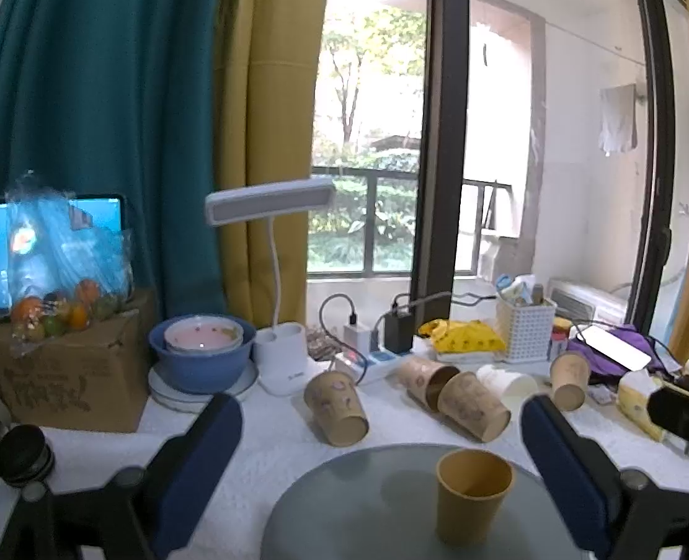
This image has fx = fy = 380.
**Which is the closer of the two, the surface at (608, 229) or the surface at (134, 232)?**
the surface at (134, 232)

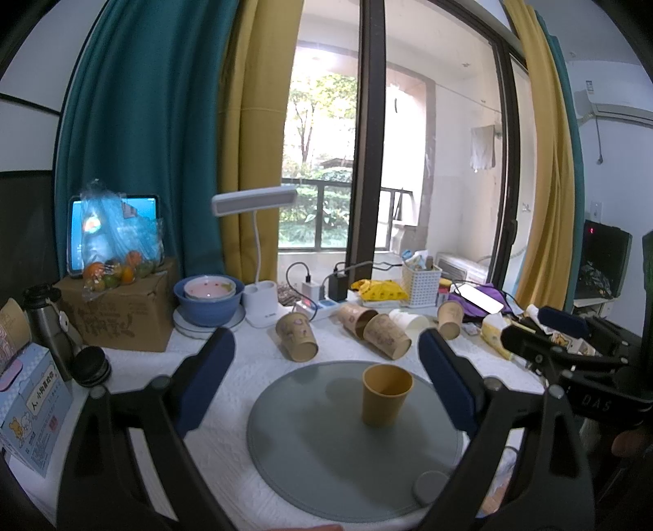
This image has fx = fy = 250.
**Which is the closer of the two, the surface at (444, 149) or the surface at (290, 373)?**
the surface at (290, 373)

